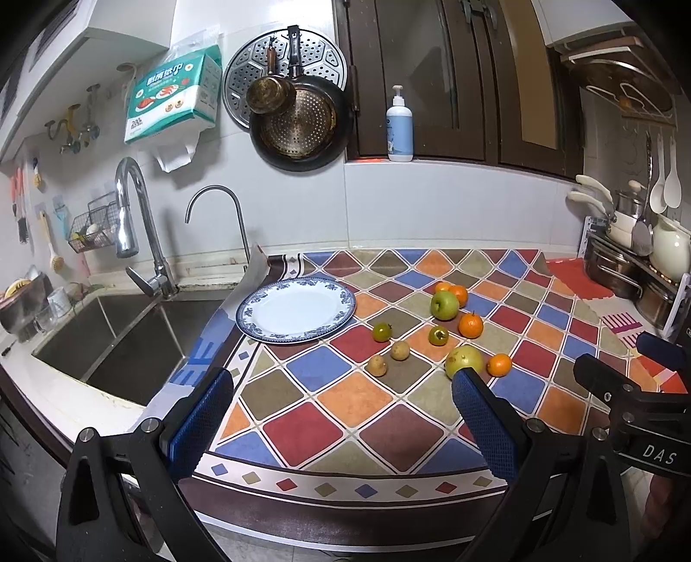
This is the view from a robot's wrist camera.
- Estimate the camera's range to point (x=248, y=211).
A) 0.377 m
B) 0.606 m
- B
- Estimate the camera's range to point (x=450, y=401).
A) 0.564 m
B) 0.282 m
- B
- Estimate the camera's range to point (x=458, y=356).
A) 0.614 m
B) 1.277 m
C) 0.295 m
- C
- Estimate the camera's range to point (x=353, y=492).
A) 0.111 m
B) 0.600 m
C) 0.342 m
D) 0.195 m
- D
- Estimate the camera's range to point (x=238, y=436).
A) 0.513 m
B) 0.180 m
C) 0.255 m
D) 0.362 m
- C
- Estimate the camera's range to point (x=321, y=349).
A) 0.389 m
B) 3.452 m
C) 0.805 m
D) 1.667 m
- A
